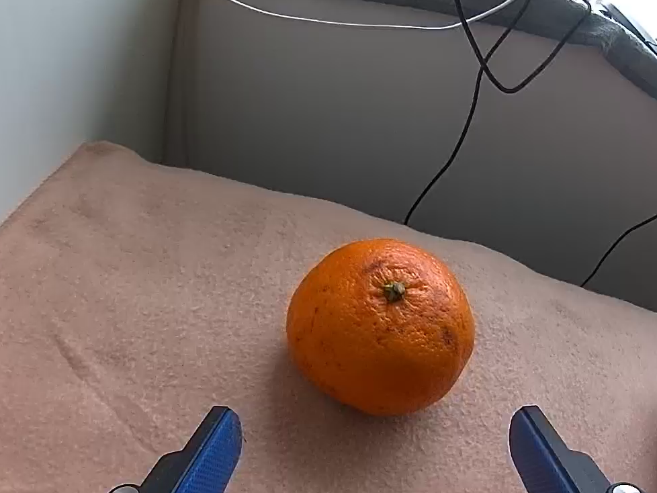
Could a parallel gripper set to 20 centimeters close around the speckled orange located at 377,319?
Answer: Yes.
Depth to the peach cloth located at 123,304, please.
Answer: 15.6 centimeters.
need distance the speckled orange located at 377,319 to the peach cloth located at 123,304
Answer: 11.2 centimeters.
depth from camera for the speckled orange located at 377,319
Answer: 13.8 centimeters.
